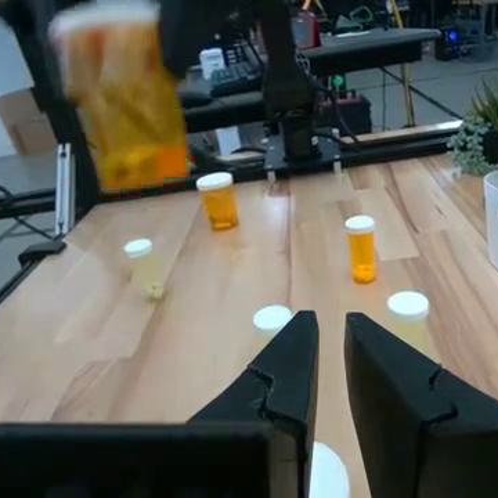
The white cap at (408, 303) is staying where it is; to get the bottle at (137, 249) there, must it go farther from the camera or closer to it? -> closer
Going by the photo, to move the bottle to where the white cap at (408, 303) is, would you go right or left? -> right
